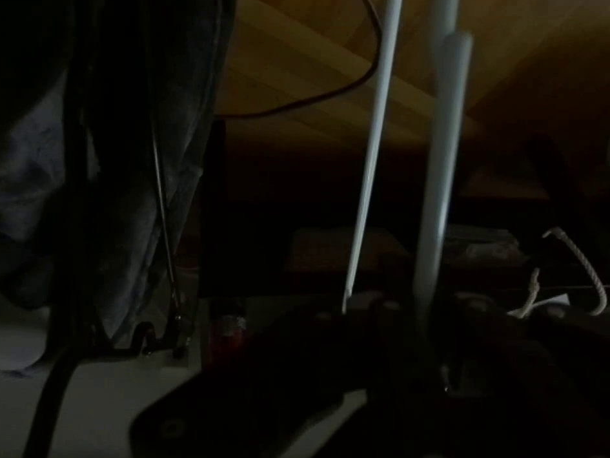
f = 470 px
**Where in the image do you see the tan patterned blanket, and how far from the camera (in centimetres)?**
I can't tell, because I don't see any tan patterned blanket.

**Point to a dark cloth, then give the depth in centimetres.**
136,208, 34.0 centimeters

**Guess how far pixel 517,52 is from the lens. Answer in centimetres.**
I'd say 99.3 centimeters.

